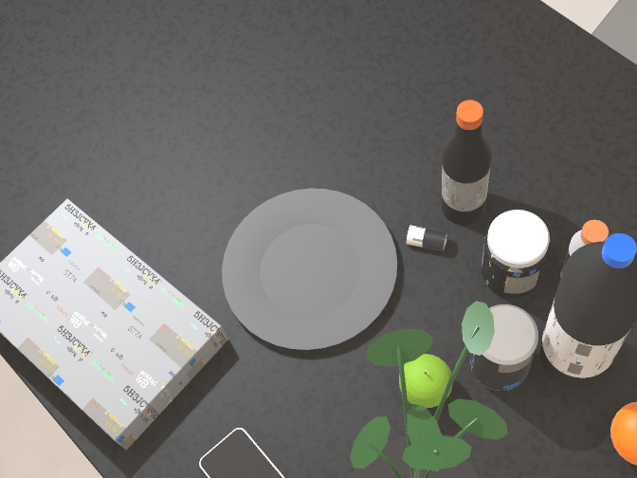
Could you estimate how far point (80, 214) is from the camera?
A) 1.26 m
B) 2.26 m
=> A
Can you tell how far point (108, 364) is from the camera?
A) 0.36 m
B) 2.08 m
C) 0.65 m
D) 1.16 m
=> D
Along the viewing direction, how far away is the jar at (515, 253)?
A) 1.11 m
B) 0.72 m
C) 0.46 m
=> A
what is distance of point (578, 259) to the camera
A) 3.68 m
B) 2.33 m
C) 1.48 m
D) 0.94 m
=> D
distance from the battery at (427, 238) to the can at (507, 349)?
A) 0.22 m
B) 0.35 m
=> A
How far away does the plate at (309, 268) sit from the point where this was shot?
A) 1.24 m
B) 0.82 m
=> A
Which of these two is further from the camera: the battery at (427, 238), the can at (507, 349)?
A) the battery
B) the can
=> A
